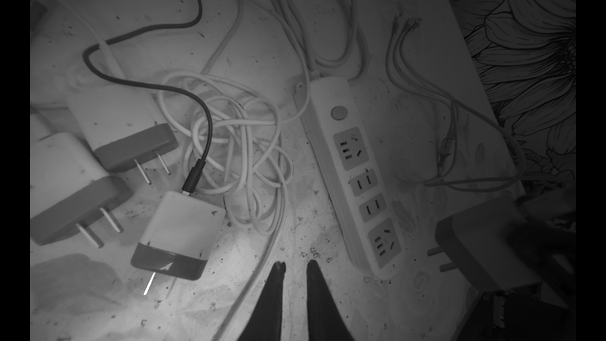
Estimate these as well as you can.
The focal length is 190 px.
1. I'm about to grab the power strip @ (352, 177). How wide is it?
5.5 cm
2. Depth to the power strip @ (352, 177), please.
17.9 cm
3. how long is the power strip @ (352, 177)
18.6 cm
